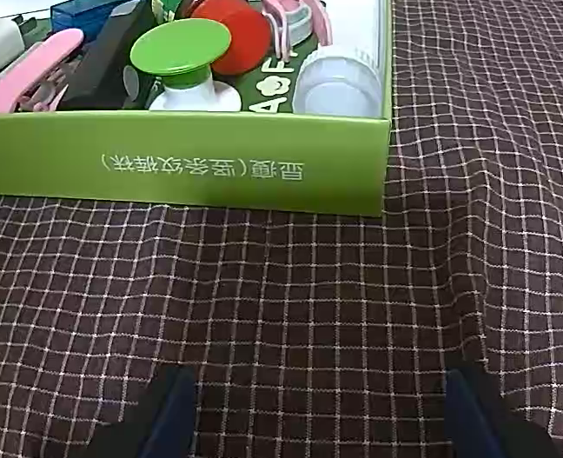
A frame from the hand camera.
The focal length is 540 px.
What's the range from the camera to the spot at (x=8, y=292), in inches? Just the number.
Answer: 5.7
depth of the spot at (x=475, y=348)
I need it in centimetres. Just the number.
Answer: 12.0
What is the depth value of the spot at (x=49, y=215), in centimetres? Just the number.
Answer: 16.3
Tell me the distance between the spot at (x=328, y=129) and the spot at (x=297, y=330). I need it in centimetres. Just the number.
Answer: 5.0
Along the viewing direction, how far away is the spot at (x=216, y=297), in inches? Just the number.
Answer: 5.5
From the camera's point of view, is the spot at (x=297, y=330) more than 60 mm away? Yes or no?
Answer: yes
